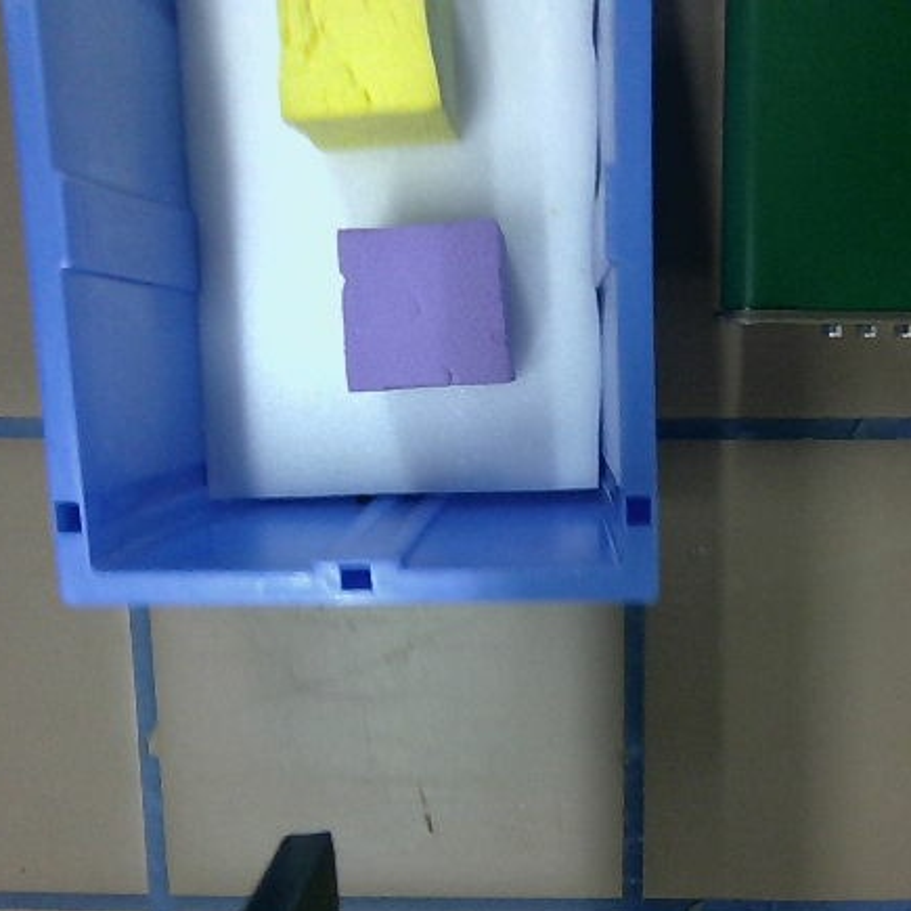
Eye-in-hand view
A gripper closing on the purple block at [426, 298] needs an opening of about 6 centimetres.
The range from the camera to the purple block at [426, 298] is 38 centimetres.
